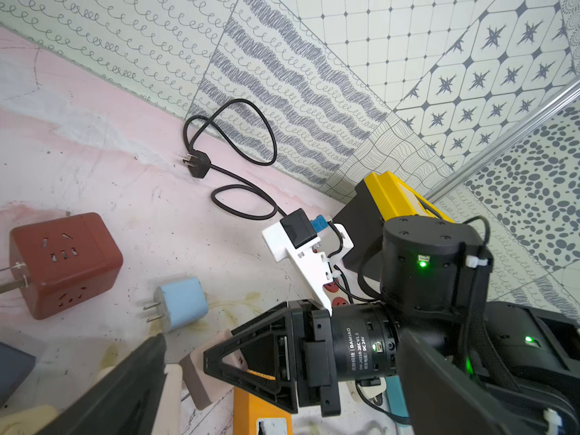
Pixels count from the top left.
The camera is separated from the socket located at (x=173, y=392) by 7.0 inches.
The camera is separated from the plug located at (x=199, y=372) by 8.7 inches.
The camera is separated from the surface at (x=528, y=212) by 26.7 inches.
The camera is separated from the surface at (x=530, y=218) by 26.4 inches.
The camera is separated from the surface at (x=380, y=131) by 25.7 inches.
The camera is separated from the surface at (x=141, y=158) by 14.3 inches.
